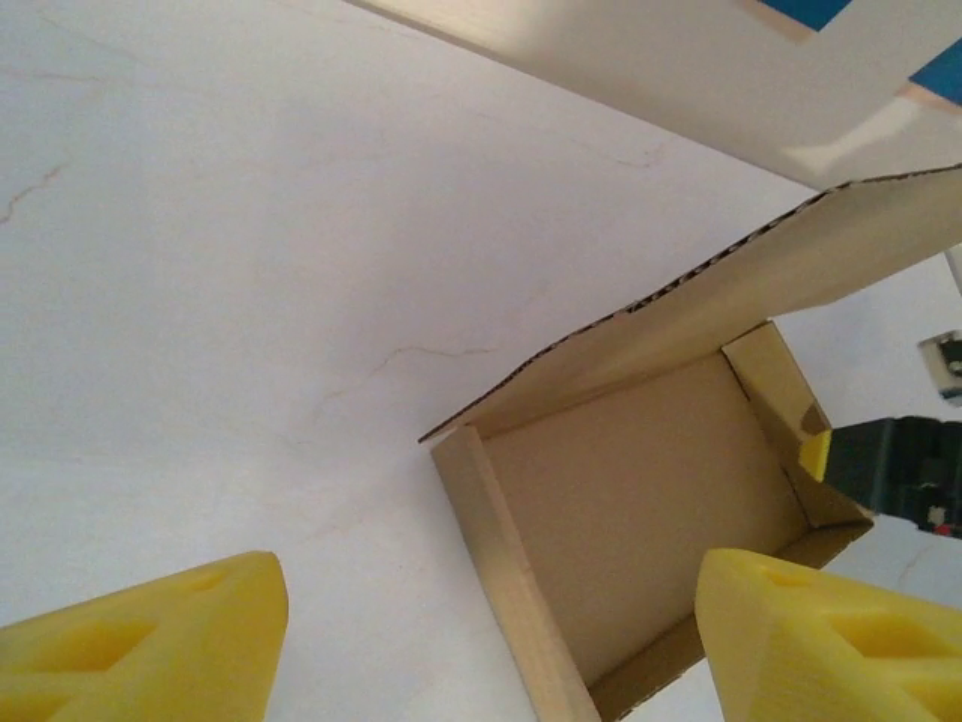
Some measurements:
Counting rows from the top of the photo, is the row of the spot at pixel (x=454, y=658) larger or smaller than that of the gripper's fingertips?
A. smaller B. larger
B

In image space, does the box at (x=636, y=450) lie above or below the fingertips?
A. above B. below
A

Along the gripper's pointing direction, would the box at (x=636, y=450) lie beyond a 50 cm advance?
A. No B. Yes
A

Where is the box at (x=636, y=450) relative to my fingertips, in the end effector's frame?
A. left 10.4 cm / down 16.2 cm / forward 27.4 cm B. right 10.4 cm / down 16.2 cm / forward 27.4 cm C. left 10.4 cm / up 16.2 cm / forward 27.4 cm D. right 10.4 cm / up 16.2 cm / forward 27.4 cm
B

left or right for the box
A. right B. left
A

